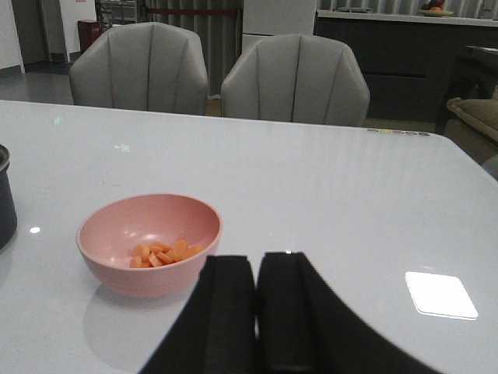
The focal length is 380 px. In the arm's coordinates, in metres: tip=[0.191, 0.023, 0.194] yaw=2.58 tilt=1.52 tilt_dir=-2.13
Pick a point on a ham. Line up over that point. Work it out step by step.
Ham: pixel (162, 252)
Going straight down, the gripper lands at: (256, 283)
Error right in the image ≈ -0.094 m
Error up in the image ≈ 0.239 m
Image right, in the arm's axes = (cos(yaw), sin(yaw)) = (cos(2.58), sin(2.58)) = (-0.846, 0.533)
Image up, in the arm's axes = (-sin(yaw), cos(yaw)) = (-0.533, -0.846)
Move = error right × image right + error up × image up = -0.094 × (-0.846, 0.533) + 0.239 × (-0.533, -0.846) = (-0.048, -0.252) m
Target = tip + move = (0.191, 0.023) + (-0.048, -0.252) = (0.143, -0.229) m
Distance to move = √((-0.048)² + (-0.252)²) = 0.257 m
Already lined up (within 0.02 m)? 0.257 ≥ 0.02, so no
